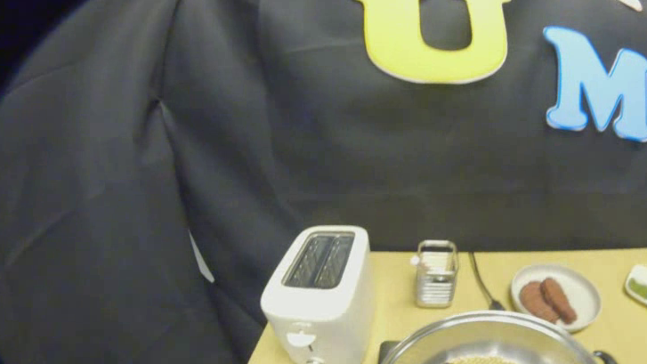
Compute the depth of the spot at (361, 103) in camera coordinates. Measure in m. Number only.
0.581
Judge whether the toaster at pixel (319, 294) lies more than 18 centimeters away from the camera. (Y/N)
Y.
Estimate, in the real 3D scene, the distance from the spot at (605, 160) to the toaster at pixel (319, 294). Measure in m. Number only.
0.757
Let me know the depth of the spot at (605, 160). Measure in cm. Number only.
45.2
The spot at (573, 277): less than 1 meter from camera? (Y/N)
Y.
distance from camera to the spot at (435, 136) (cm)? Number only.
56.8
